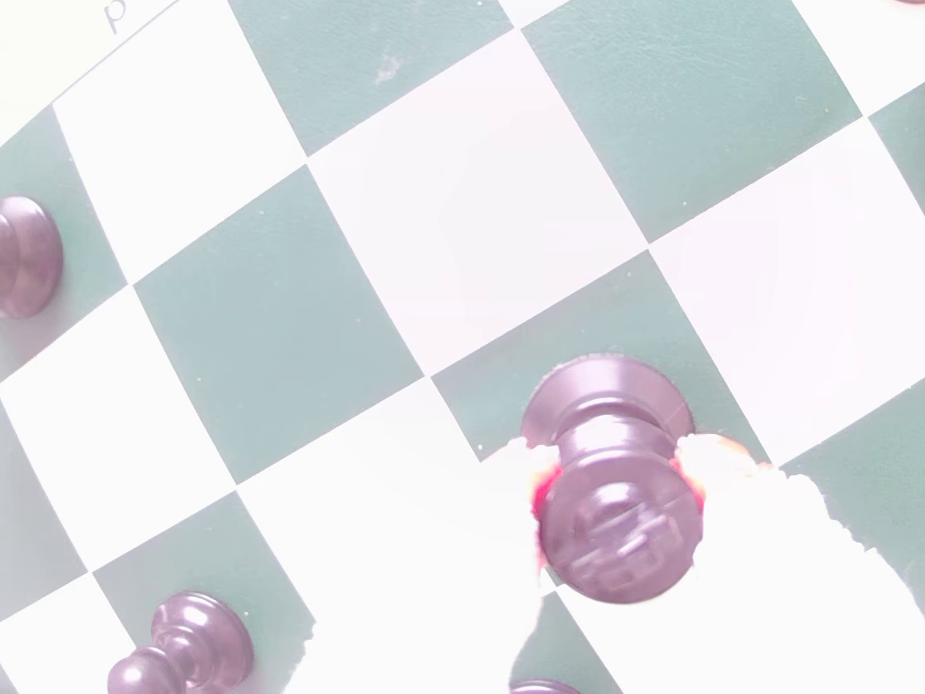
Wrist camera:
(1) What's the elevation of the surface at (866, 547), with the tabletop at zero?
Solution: Its height is 0.0 cm.
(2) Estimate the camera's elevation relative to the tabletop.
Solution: It's 14.9 cm up.
